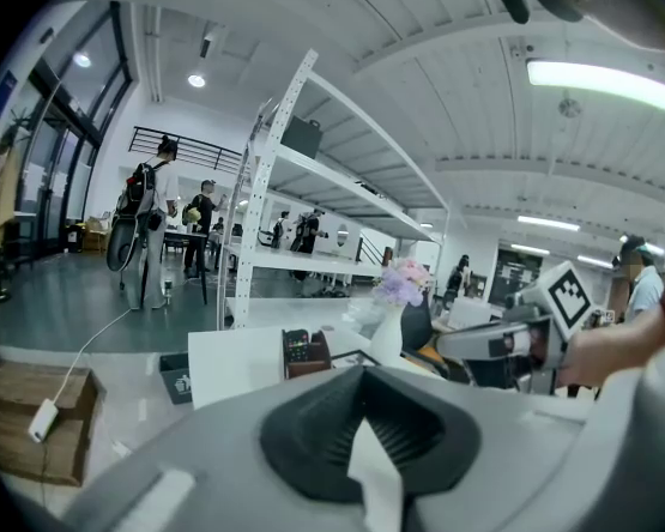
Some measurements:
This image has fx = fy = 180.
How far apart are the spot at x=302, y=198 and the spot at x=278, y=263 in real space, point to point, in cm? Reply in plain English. A string stretched from the spot at x=302, y=198 to the spot at x=278, y=263 would measure 80.3 centimetres.
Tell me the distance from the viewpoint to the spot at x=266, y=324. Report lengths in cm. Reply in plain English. From where the picture was taken, the spot at x=266, y=324 is about 88.1 centimetres away.
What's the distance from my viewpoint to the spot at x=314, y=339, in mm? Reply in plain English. Along the camera's viewing axis, the spot at x=314, y=339 is 435 millimetres out.
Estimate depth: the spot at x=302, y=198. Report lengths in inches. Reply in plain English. Seen from the camera, the spot at x=302, y=198 lies at a depth of 53.0 inches.
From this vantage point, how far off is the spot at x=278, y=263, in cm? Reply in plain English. From the viewpoint of this photo, the spot at x=278, y=263 is 71.9 centimetres away.
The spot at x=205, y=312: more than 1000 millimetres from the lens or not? Yes
